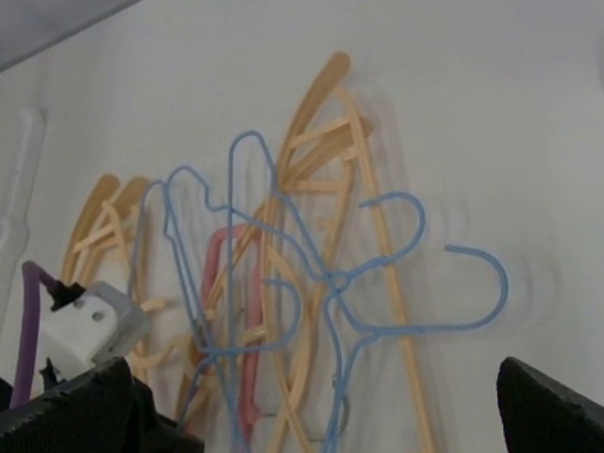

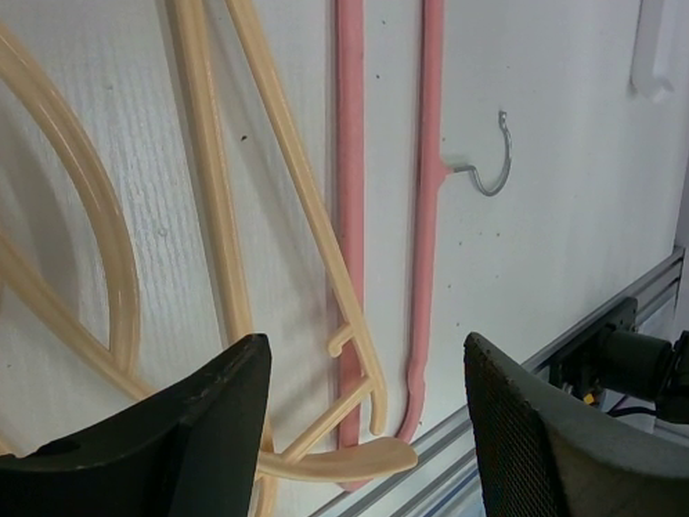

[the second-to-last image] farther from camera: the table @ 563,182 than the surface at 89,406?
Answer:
yes
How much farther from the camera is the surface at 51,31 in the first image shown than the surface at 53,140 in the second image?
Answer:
77.6 cm
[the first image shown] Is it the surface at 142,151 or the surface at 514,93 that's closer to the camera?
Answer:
the surface at 514,93
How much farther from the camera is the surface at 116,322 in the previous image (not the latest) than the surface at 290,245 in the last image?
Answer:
10.9 cm
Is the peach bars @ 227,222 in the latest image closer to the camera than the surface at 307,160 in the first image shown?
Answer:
yes
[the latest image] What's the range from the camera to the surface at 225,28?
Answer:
19.7 cm
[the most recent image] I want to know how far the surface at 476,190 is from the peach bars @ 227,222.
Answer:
18.2 cm
